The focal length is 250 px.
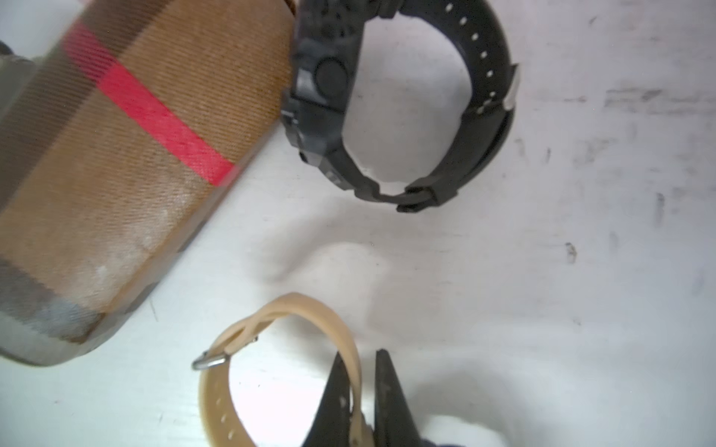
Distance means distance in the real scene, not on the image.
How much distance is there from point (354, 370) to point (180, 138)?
0.087 m

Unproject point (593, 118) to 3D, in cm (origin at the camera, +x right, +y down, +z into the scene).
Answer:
(9.8, -4.1, 10.5)

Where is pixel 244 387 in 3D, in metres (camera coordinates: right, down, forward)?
(-0.053, 0.071, 0.115)

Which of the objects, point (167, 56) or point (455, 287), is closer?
point (167, 56)

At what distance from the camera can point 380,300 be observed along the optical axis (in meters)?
0.111

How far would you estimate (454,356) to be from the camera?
111 millimetres

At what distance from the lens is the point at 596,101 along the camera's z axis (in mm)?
105

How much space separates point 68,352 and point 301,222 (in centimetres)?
9.5

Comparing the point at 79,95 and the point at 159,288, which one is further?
the point at 159,288

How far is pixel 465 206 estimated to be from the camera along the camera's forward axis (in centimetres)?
10.8

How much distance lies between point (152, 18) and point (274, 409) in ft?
0.470

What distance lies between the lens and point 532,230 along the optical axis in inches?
4.24

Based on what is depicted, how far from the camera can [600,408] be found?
10.9 cm

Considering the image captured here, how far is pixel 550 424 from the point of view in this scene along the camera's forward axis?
0.110 m

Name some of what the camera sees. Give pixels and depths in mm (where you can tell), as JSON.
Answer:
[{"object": "plaid cylinder", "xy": [116, 174], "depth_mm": 77}, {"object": "tan watch", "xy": [279, 320]}]

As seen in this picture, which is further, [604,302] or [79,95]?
[604,302]

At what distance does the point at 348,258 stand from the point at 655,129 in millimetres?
138

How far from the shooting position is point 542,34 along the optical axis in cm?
10.5
